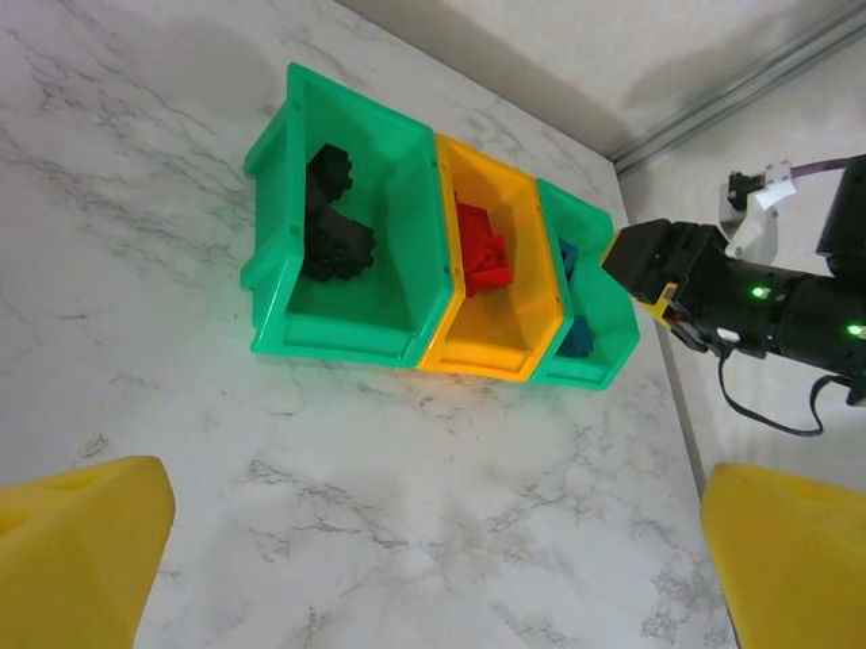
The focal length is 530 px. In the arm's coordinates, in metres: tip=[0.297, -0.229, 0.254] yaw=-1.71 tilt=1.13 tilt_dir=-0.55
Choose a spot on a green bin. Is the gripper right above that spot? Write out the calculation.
Green bin: pixel (338, 335)
Going straight down, the gripper lands at: (122, 544)
Error right in the image ≈ 0.085 m
Error up in the image ≈ 0.127 m
Image right, in the arm's axes = (cos(yaw), sin(yaw)) = (cos(-1.71), sin(-1.71)) = (-0.139, -0.990)
Image up, in the arm's axes = (-sin(yaw), cos(yaw)) = (0.990, -0.139)
Move = error right × image right + error up × image up = 0.085 × (-0.139, -0.990) + 0.127 × (0.990, -0.139) = (0.114, -0.102) m
New position = tip + move = (0.297, -0.229) + (0.114, -0.102) = (0.411, -0.331) m
Length of the move = √(0.114² + (-0.102)²) = 0.153 m
Lined up (within 0.02 m)? 0.153 ≥ 0.02, so no
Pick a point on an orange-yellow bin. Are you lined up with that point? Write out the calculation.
Orange-yellow bin: pixel (481, 356)
Going straight down, the gripper lands at: (122, 544)
Error right in the image ≈ 0.209 m
Error up in the image ≈ 0.147 m
Image right, in the arm's axes = (cos(yaw), sin(yaw)) = (cos(-1.71), sin(-1.71)) = (-0.139, -0.990)
Image up, in the arm's axes = (-sin(yaw), cos(yaw)) = (0.990, -0.139)
Move = error right × image right + error up × image up = 0.209 × (-0.139, -0.990) + 0.147 × (0.990, -0.139) = (0.116, -0.227) m
New position = tip + move = (0.297, -0.229) + (0.116, -0.227) = (0.413, -0.456) m
Length of the move = √(0.116² + (-0.227)²) = 0.255 m
Lined up (within 0.02 m)? 0.255 ≥ 0.02, so no
